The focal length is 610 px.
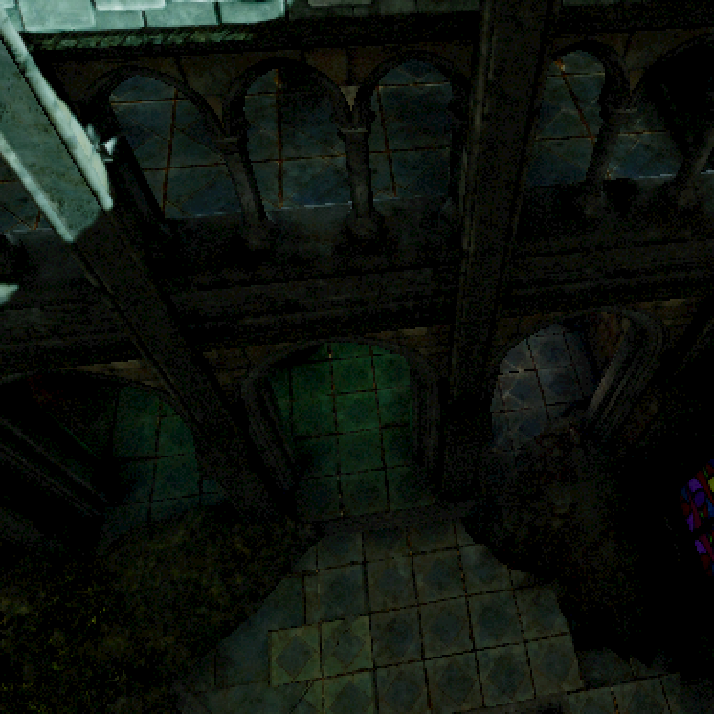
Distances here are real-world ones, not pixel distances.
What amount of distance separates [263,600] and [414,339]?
5.60m

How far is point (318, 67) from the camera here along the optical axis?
4355 millimetres

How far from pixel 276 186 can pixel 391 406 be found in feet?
17.5

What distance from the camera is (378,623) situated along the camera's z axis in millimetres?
10030

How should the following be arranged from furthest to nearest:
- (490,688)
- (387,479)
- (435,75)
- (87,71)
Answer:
(387,479), (490,688), (435,75), (87,71)

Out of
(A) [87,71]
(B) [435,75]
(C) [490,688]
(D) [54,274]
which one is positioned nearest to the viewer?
(A) [87,71]

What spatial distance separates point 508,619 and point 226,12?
936cm

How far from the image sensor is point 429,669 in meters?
9.60

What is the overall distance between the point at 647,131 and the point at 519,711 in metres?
8.67

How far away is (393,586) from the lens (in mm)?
10268

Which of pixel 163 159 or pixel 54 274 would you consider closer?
pixel 54 274

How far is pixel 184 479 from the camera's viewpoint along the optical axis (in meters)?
11.4

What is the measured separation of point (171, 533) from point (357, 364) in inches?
172

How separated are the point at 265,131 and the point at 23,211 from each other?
9.70ft

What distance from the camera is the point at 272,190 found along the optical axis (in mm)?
7627

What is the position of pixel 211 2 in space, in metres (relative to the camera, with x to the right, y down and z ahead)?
(-0.83, -2.09, 3.72)

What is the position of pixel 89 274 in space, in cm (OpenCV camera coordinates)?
(-217, -69, 547)

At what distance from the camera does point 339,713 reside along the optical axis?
9.39 metres

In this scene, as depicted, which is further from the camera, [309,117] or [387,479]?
[387,479]

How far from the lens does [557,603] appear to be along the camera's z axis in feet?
32.2

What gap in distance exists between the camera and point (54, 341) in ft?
21.5

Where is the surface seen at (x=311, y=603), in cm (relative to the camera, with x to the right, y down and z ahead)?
(-66, 400, 1027)

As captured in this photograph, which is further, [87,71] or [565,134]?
[565,134]
